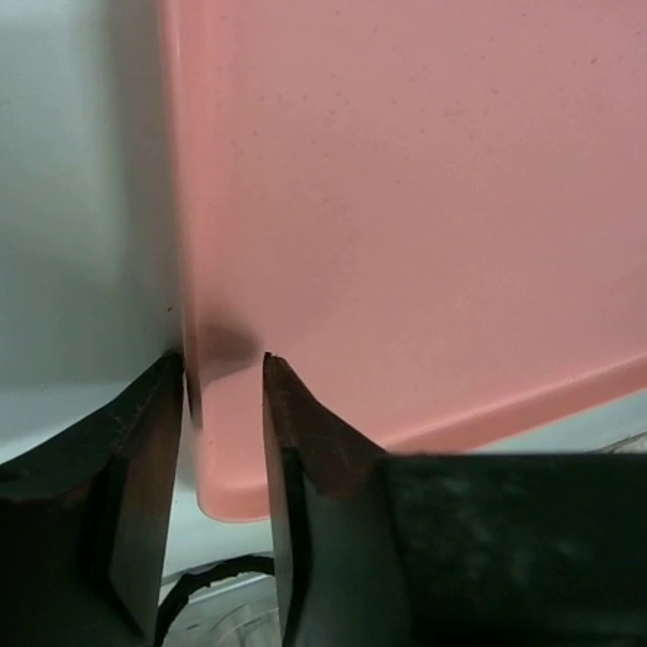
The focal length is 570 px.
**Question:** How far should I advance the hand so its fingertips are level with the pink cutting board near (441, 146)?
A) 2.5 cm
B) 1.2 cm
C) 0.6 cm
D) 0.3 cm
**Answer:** A) 2.5 cm

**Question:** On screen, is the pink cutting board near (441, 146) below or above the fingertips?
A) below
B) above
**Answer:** B) above

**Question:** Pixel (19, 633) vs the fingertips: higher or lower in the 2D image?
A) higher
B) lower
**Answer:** B) lower

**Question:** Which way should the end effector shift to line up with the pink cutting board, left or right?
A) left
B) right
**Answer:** B) right

